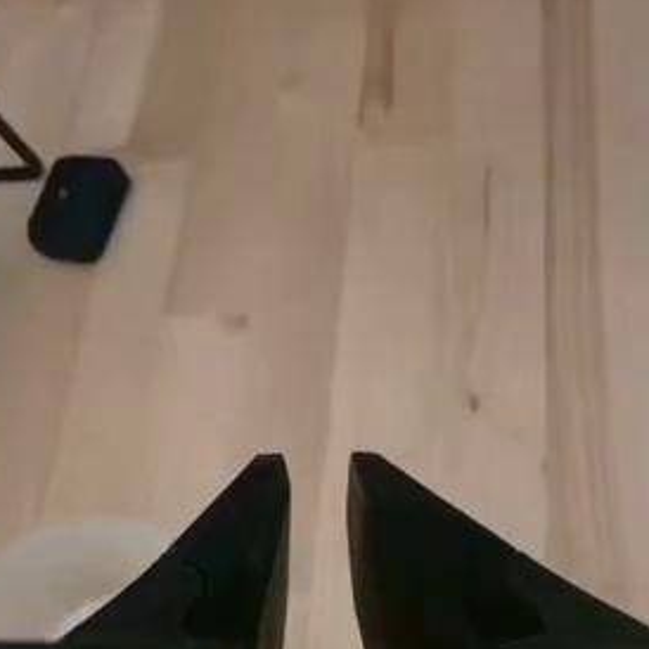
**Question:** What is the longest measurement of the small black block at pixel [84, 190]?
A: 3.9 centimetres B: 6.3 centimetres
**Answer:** B: 6.3 centimetres

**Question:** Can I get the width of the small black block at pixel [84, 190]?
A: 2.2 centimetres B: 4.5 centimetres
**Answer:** B: 4.5 centimetres

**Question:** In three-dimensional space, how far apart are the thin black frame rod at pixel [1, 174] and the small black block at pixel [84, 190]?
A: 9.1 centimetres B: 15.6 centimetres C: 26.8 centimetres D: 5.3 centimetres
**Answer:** A: 9.1 centimetres

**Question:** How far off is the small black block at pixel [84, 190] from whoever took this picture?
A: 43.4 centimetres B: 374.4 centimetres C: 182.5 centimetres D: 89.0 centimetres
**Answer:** A: 43.4 centimetres

